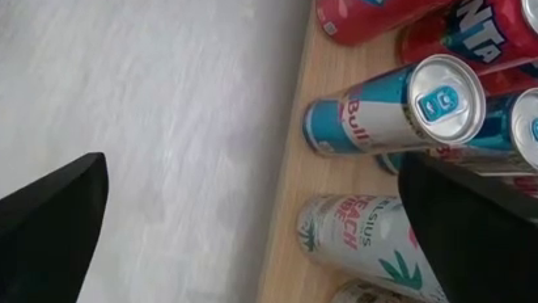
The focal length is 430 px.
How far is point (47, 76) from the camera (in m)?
0.350
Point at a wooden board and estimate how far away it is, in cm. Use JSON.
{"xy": [299, 283], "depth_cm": 33.0}
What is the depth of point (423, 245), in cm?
10.1
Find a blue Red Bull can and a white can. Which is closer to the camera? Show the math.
Blue Red Bull can: pixel (412, 109), depth: about 23.1 cm
White can: pixel (356, 238), depth: about 26.1 cm
Depths: 23.1 < 26.1
Closer to the camera: blue Red Bull can
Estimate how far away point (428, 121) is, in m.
0.232
